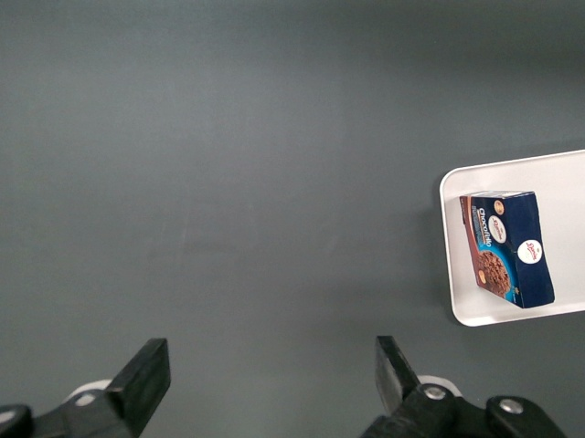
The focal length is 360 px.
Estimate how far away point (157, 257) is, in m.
0.59
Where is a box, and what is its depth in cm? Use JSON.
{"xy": [500, 219], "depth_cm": 47.2}
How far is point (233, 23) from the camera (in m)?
0.55
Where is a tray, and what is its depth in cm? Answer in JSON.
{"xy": [555, 177], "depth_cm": 57.2}
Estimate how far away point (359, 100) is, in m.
0.56
